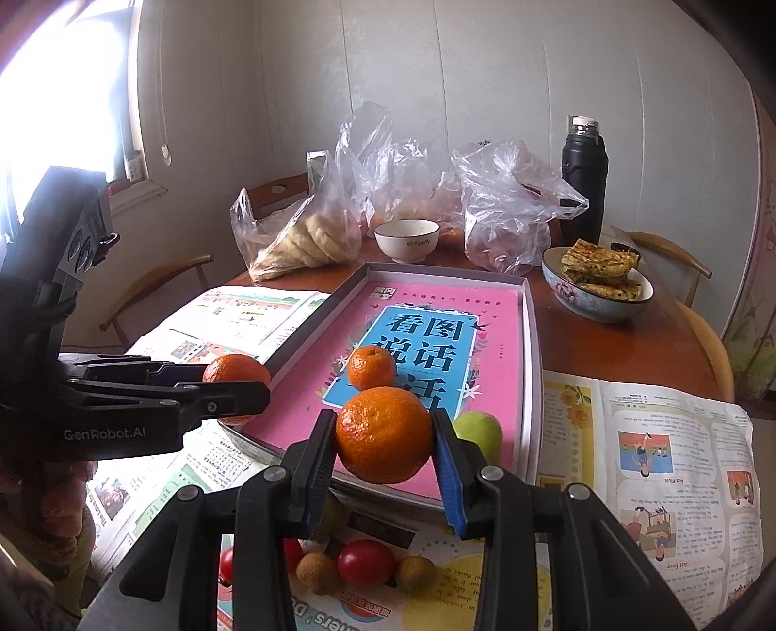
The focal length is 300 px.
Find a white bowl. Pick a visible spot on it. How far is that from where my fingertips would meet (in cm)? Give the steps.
Where the fingertips would meet: pixel (387, 421), depth ≈ 12.9 cm
White bowl: pixel (402, 240), depth ≈ 45.5 cm
Ahead = object depth − fingertip depth = 45.5 − 12.9 = 32.6 cm
Right of the fingertips ≈ 2.8 cm
Down from the fingertips ≈ -19.3 cm
Straight-line distance = √(ahead² + right² + down²) = √(32.6² + 2.8² + (-19.3)²) = 38.0 cm
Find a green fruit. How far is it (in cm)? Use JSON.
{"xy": [480, 428], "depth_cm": 16.7}
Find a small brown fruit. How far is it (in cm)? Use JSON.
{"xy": [316, 570], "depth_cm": 12.6}
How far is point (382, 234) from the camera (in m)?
0.523
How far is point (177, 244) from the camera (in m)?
0.905
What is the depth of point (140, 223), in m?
0.731
